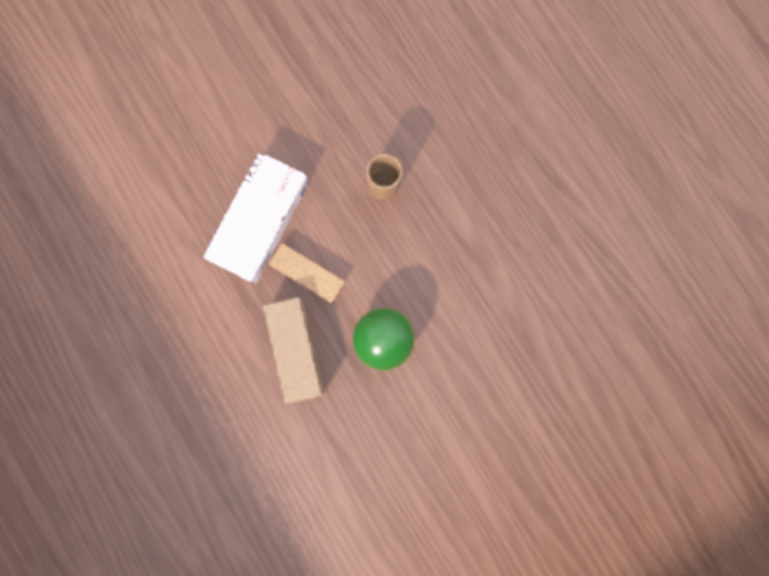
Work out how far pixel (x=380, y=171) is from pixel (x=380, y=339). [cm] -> 17.2 centimeters
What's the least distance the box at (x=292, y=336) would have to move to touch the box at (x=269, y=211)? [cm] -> 2.7 centimeters
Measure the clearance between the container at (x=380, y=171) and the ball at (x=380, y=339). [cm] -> 10.6 centimeters
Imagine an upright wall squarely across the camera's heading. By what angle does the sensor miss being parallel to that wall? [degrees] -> 85 degrees
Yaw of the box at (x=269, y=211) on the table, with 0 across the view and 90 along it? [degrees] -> 64 degrees
